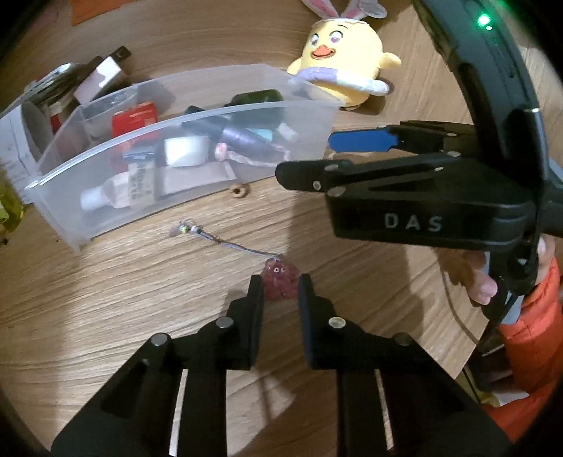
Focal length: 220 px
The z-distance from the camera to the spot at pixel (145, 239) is 0.142 m.
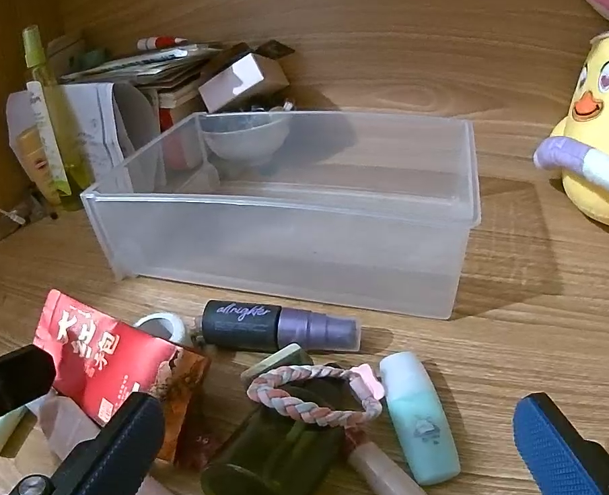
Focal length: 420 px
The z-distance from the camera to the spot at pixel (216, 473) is 0.130 m.
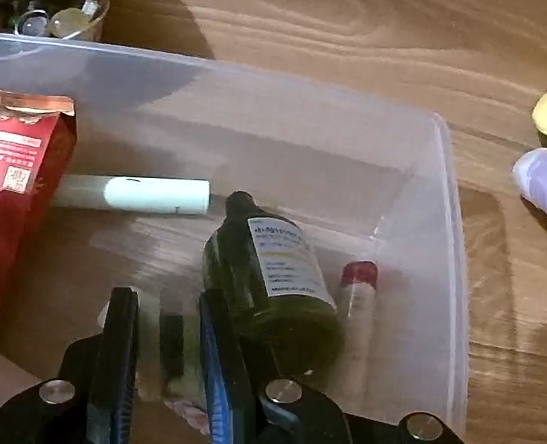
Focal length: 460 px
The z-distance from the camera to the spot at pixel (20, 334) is 0.162 m.
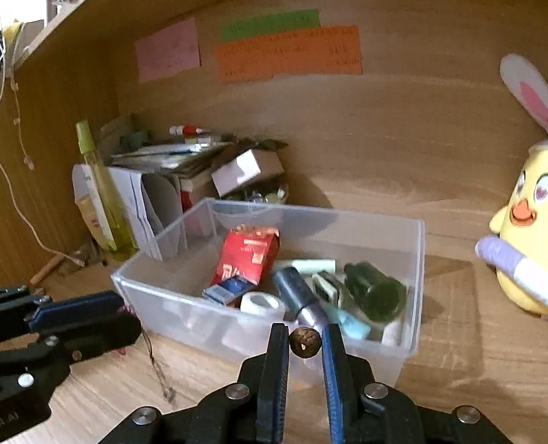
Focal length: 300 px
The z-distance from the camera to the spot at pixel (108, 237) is 0.411 m.
